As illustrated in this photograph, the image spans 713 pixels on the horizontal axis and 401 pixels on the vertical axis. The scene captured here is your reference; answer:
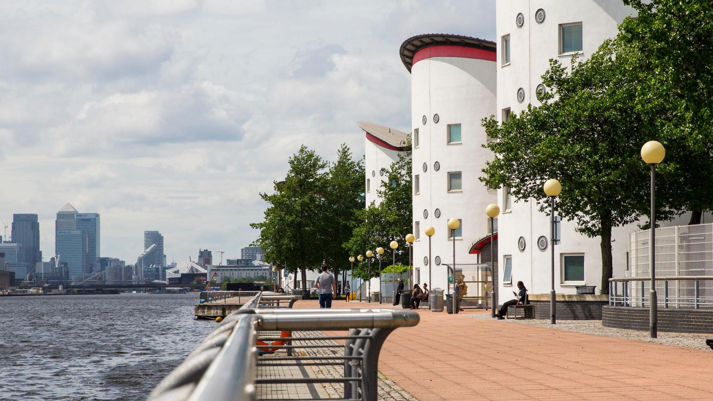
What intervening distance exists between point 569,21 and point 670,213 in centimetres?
1231

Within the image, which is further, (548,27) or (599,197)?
(548,27)

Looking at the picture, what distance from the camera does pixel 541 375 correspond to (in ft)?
44.5

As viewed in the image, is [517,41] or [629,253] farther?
[517,41]

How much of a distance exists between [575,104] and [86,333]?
102 ft

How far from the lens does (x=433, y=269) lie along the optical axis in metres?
66.4

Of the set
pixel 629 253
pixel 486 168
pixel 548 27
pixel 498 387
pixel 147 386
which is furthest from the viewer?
pixel 548 27

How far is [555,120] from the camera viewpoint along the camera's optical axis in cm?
3517

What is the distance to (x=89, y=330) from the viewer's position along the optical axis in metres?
58.9

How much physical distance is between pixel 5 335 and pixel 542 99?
107 ft

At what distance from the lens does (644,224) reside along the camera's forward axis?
122 feet

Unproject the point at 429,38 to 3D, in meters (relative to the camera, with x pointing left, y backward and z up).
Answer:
(-4.99, -68.14, 11.05)

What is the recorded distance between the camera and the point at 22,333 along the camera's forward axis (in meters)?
56.5

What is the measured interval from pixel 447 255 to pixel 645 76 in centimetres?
3891

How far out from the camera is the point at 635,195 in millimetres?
32897

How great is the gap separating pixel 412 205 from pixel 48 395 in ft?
174

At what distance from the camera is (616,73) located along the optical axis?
35.1 meters

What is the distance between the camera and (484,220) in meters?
65.9

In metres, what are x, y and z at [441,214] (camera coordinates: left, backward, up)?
(-5.74, -67.12, -0.92)

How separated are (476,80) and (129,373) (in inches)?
1681

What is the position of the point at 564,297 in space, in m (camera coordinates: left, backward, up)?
(-7.35, -35.06, -3.44)

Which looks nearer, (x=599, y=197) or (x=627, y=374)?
(x=627, y=374)

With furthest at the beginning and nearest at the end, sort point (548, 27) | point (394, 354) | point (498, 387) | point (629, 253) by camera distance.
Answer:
point (548, 27), point (629, 253), point (394, 354), point (498, 387)
